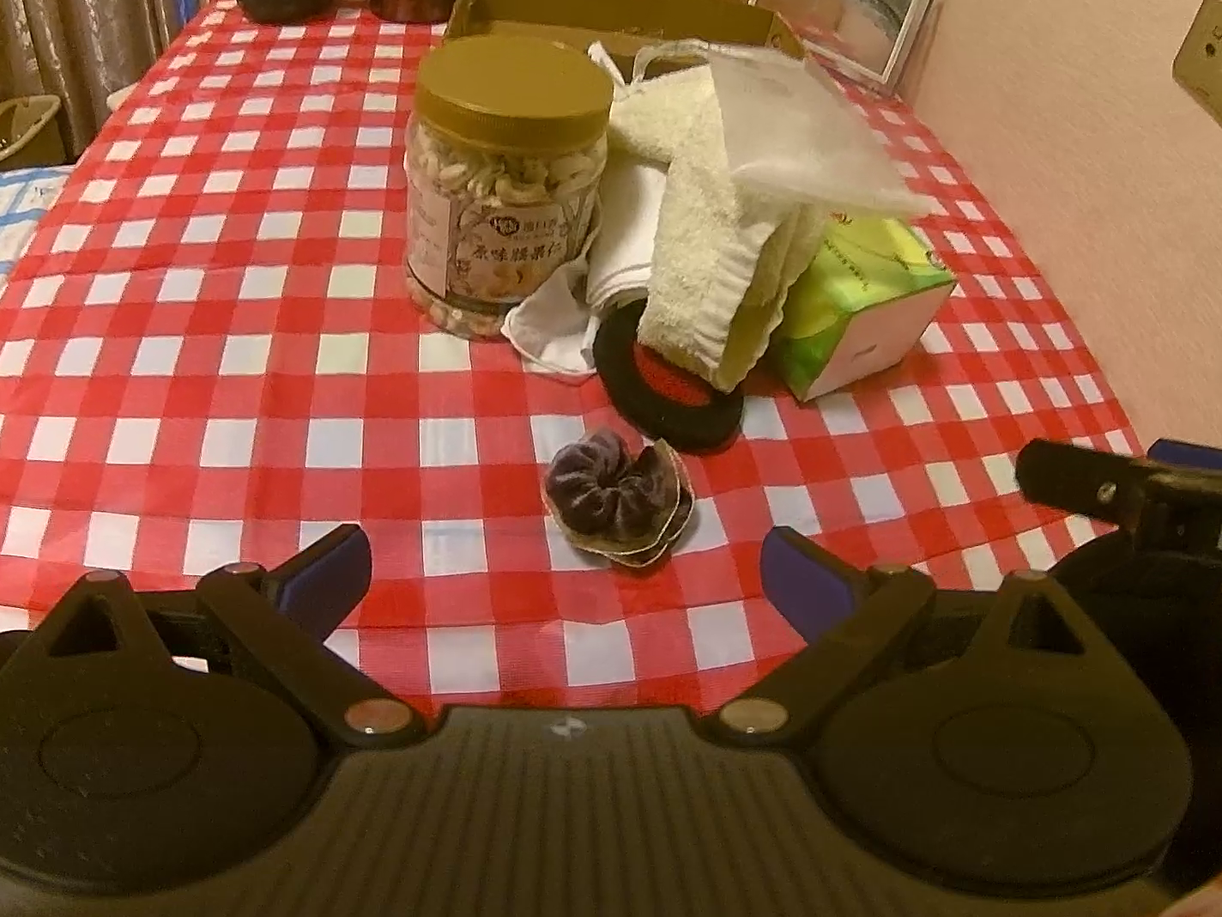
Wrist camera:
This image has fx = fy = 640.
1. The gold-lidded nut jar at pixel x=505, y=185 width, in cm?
9.2 cm.
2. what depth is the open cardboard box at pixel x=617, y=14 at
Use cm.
60.1 cm.
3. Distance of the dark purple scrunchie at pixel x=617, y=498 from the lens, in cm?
25.8 cm.
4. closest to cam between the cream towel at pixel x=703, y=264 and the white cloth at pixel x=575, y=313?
The cream towel.
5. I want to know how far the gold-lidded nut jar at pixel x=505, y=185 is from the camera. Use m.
0.272 m.
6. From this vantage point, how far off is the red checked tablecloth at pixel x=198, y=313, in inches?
12.6 in.
